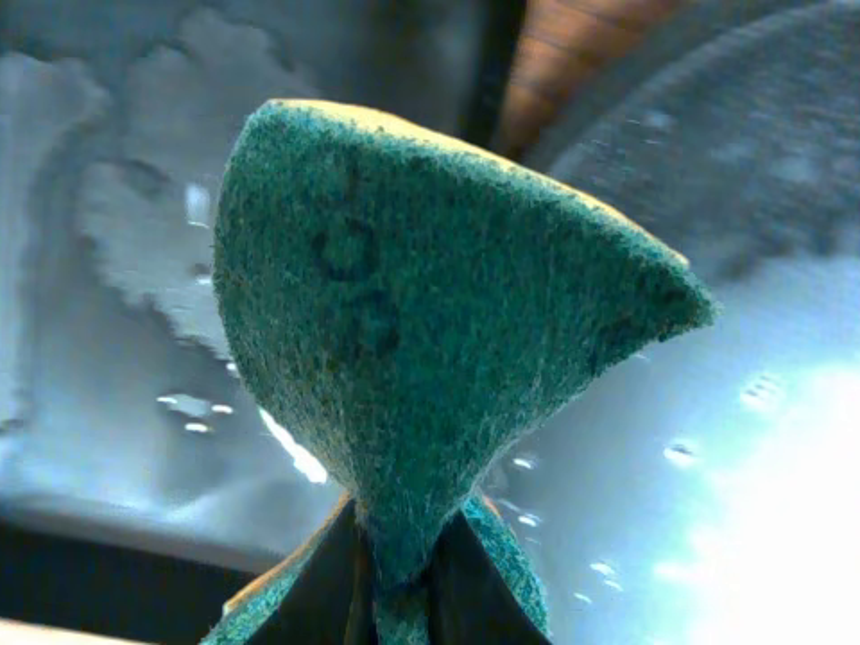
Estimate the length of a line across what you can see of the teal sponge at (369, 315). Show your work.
Physical span ≈ 4.8 cm
Edge pixels: (264, 407), (532, 173)
Span in pixels = sqrt((532 - 264)^2 + (407 - 173)^2) = 356 px
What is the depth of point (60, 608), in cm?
21.8
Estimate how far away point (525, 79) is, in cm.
21.4
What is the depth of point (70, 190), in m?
0.217
